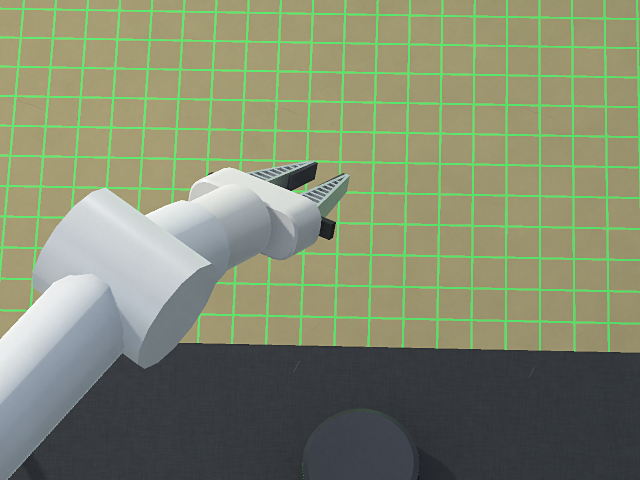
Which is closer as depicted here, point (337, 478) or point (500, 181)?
point (337, 478)

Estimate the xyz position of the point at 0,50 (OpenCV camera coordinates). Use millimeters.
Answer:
(-377, -223, 2906)

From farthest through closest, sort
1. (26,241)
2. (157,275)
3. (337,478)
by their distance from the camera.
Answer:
(26,241)
(337,478)
(157,275)

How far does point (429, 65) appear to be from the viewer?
2.884m

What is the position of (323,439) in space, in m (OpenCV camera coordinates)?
(0.003, 0.145, 1.792)

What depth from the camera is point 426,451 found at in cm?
182.3

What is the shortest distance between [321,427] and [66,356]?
45.0 cm

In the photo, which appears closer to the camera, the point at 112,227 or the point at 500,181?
the point at 112,227

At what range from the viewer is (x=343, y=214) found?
9.235 ft

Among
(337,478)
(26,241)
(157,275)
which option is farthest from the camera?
(26,241)

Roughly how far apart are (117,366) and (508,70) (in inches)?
44.39

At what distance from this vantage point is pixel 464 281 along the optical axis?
2779 millimetres

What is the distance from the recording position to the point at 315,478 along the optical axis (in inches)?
70.13

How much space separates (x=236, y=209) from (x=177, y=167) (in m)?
1.347

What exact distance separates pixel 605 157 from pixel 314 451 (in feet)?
3.685

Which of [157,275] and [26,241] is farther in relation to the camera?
[26,241]

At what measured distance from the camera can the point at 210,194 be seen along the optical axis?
1.512 m

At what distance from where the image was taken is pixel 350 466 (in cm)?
178.4

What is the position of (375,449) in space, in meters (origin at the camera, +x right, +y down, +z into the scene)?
(0.040, 0.152, 1.788)

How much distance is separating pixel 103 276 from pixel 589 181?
4.884 feet

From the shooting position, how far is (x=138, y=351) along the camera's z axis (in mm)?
1402

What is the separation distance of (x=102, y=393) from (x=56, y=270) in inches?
17.63

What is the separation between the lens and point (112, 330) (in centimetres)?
139.6
